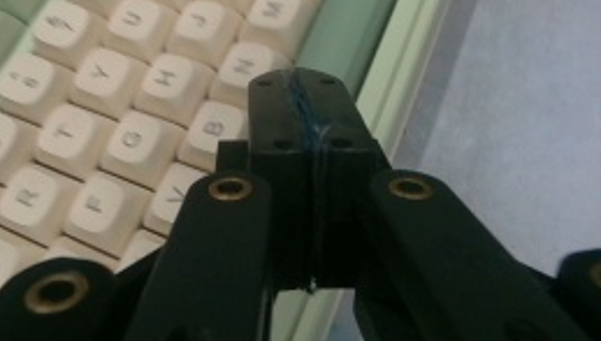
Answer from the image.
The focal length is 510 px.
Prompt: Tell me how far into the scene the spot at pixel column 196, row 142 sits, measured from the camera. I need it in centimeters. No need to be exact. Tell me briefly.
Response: Roughly 12 cm from the viewpoint.

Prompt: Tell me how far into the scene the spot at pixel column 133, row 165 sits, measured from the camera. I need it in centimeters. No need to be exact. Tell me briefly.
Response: Roughly 12 cm from the viewpoint.

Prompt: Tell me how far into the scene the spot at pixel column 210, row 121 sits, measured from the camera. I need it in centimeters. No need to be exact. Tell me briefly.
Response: Roughly 12 cm from the viewpoint.

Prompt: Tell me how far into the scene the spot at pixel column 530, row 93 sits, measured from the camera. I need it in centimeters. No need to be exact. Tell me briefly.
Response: Roughly 15 cm from the viewpoint.

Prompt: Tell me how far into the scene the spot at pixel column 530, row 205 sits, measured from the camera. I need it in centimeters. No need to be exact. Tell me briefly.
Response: Roughly 14 cm from the viewpoint.

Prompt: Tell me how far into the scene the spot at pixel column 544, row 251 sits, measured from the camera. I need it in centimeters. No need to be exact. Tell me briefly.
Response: Roughly 13 cm from the viewpoint.

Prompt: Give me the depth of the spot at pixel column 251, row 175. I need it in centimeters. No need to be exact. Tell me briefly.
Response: The camera is 8 cm from the spot at pixel column 251, row 175.

